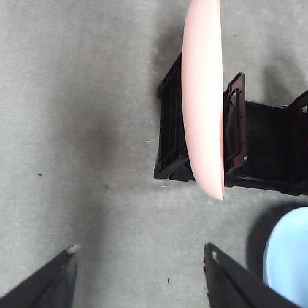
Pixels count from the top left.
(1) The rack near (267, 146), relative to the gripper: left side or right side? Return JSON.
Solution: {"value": "right"}
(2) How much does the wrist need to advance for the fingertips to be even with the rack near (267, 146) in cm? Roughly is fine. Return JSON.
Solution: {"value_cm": 32}
